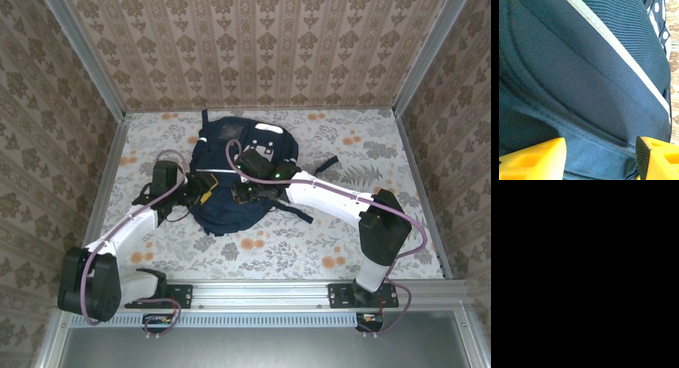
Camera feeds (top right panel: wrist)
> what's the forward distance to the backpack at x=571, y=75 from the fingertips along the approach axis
6 mm
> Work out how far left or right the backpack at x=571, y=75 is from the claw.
17 mm to the left
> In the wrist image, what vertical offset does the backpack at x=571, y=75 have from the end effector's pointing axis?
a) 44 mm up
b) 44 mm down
a) 44 mm up
